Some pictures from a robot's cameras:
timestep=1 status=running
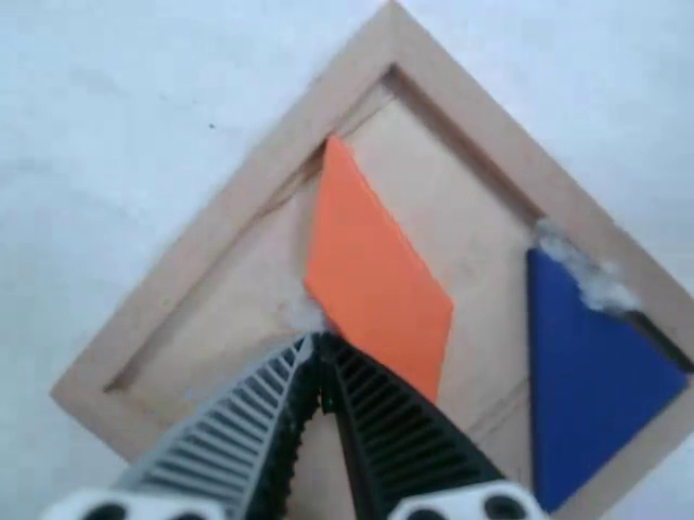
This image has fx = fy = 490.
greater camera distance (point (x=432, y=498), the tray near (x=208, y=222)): the tray near (x=208, y=222)
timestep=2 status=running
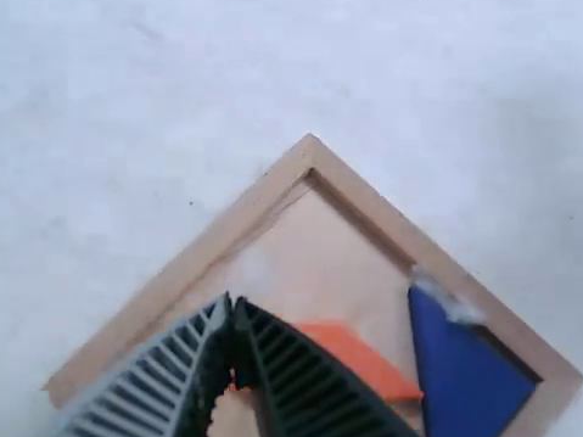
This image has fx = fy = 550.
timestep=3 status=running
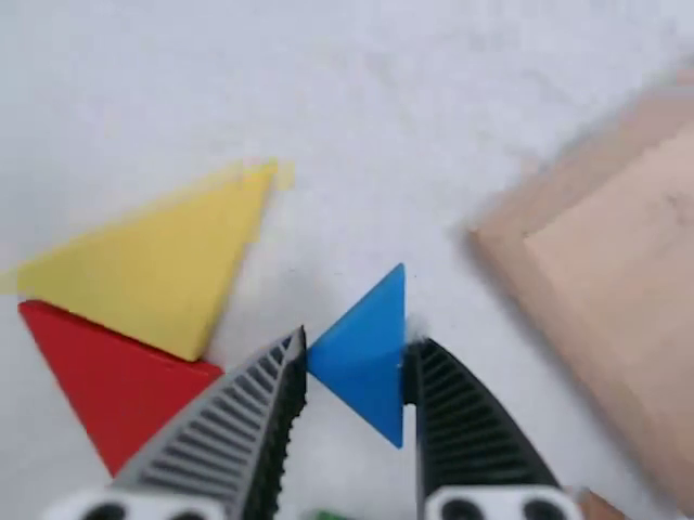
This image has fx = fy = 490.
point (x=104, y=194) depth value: 15.5 centimetres
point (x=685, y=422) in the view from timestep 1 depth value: 11.3 centimetres
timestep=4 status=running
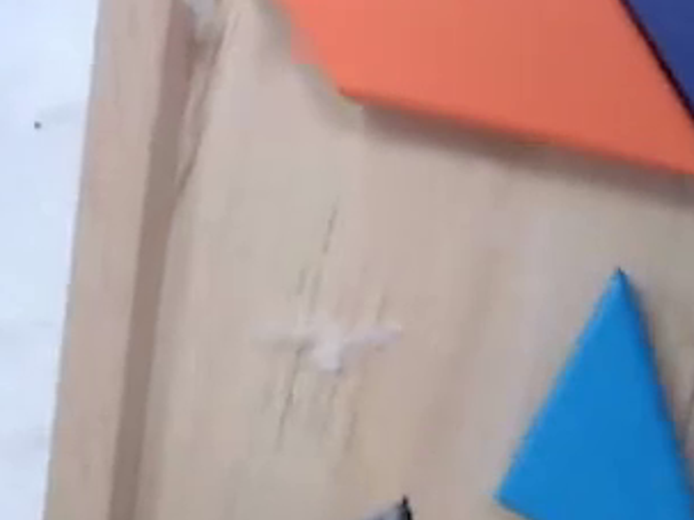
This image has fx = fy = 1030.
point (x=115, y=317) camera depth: 14.6 centimetres
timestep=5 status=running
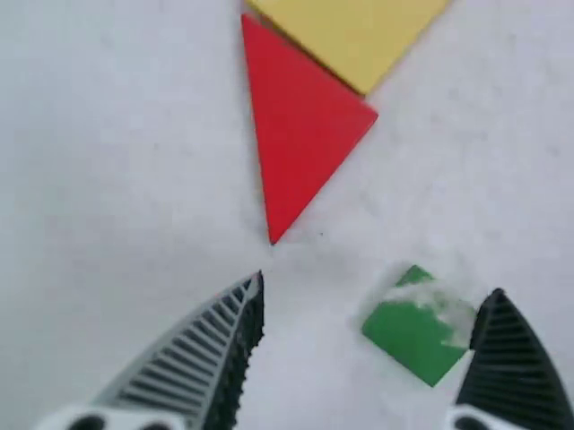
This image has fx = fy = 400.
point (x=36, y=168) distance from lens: 18.5 centimetres
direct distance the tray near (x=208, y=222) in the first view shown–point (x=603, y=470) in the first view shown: 10.7 centimetres
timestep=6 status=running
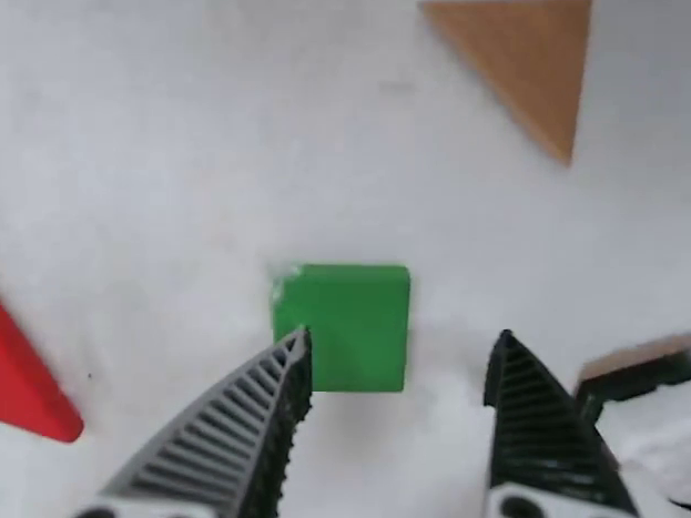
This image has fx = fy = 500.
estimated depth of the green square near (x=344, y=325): 13.5 centimetres
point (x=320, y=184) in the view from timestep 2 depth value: 19.2 centimetres
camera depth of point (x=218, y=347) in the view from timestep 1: 11.8 centimetres
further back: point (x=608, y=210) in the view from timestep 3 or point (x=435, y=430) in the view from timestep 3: point (x=608, y=210) in the view from timestep 3
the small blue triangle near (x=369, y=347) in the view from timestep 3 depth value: 11.5 centimetres
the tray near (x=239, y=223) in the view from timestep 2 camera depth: 18.2 centimetres
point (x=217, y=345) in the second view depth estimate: 11.1 centimetres
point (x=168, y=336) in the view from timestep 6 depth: 14.3 centimetres
